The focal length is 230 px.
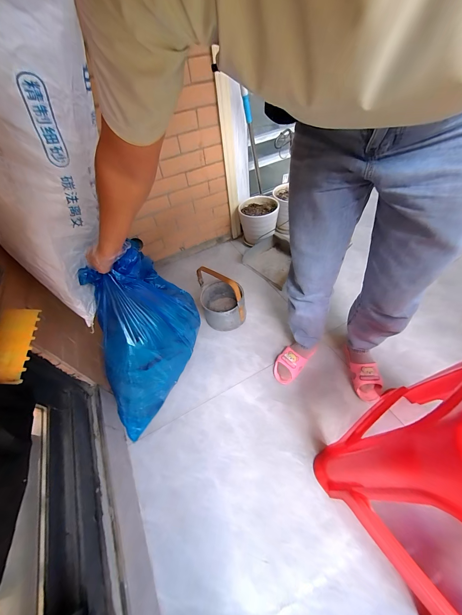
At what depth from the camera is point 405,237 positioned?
0.435 m

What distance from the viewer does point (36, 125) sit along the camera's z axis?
404 mm

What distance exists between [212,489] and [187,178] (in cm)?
118.9

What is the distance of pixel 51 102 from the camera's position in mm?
405

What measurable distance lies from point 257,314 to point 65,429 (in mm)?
756

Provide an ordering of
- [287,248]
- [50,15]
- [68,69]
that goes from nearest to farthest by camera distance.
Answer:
[50,15] → [68,69] → [287,248]

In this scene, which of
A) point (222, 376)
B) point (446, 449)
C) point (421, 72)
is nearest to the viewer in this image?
point (421, 72)

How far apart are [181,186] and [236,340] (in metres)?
0.754

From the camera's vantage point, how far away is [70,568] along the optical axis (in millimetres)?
445

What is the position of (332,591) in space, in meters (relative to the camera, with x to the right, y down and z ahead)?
(0.225, 0.634, 0.511)

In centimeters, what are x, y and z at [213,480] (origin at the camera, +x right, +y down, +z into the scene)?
(-4.9, 49.4, 65.4)

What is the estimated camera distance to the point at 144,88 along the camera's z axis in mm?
220

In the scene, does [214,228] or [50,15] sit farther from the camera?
[214,228]

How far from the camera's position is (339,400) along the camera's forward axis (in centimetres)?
76.6

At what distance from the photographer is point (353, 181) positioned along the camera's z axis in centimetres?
44.1

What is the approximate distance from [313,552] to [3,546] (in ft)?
2.039

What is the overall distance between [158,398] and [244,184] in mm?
1193

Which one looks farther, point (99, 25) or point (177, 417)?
point (177, 417)

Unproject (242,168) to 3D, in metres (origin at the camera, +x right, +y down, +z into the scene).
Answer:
(0.063, -0.750, 1.239)

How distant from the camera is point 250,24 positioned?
0.163 m

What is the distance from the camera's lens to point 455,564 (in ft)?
1.765

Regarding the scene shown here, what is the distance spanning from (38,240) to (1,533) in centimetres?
49.9

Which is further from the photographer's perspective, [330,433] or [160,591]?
[330,433]
